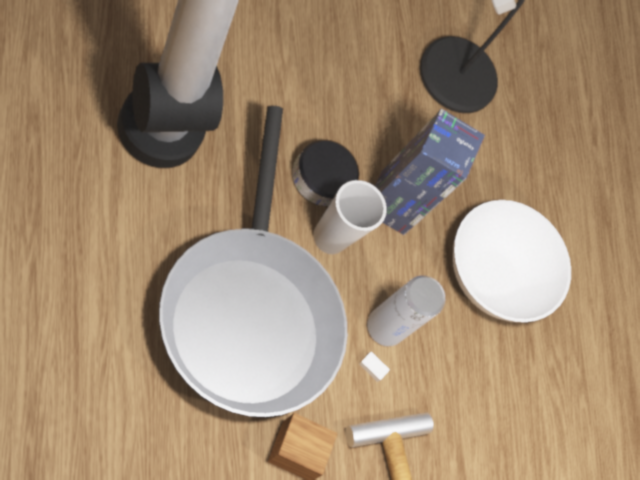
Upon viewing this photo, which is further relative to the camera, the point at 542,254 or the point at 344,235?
the point at 542,254

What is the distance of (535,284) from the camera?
1874mm

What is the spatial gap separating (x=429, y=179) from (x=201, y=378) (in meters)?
0.374

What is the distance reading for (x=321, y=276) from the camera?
174.1 centimetres

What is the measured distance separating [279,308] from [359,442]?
0.647 ft

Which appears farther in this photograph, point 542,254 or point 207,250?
point 542,254

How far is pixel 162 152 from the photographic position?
173.0 centimetres

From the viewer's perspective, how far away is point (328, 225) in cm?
173.8

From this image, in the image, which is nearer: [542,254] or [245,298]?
[245,298]

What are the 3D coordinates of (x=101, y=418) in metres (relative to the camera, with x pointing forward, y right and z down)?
(1.617, -0.257, 0.210)

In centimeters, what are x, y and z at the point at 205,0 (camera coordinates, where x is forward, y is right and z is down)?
(152.3, -12.7, -26.6)

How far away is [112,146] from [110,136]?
0.046ft

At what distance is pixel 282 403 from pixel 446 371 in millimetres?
245

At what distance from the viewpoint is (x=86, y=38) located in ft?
5.877

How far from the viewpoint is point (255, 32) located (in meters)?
1.884

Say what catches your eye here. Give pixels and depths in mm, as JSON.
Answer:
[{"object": "box", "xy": [427, 170], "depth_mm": 1698}]

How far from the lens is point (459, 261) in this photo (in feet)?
6.057

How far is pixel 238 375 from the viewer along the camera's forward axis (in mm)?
1691
